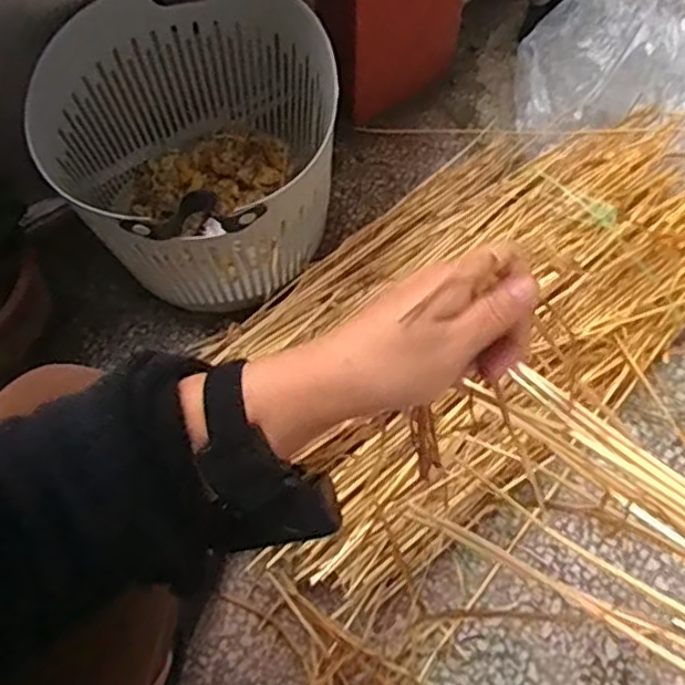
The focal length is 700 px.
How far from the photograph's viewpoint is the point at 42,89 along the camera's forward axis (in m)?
0.759

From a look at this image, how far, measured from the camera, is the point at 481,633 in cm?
82.0

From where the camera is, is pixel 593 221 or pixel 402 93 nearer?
pixel 593 221

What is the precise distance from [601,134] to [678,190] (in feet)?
0.441

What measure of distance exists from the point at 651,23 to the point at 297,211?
2.401ft

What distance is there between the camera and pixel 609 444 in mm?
403

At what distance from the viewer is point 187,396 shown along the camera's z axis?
35.4 cm

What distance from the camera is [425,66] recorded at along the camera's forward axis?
1074mm

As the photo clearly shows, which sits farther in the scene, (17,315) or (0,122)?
(0,122)

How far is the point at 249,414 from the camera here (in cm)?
35.1

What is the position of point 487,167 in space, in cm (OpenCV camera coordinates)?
(20.7, -25.0, 98.6)

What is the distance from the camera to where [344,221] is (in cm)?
102.5

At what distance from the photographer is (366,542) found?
776 millimetres

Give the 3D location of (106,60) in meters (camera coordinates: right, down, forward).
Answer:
(-0.299, -0.358, 0.852)

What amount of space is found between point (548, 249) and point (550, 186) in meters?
0.103

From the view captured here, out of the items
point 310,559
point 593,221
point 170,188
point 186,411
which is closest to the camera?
point 186,411

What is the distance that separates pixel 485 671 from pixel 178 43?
84.1 cm

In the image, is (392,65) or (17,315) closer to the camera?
(17,315)

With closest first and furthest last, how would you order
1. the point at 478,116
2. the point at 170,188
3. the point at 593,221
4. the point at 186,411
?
the point at 186,411 < the point at 593,221 < the point at 170,188 < the point at 478,116

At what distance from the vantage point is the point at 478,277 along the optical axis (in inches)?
13.69

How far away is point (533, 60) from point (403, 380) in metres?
0.909

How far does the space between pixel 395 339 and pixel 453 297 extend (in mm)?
36

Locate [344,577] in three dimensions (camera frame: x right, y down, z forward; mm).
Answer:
(2, 246, 770)
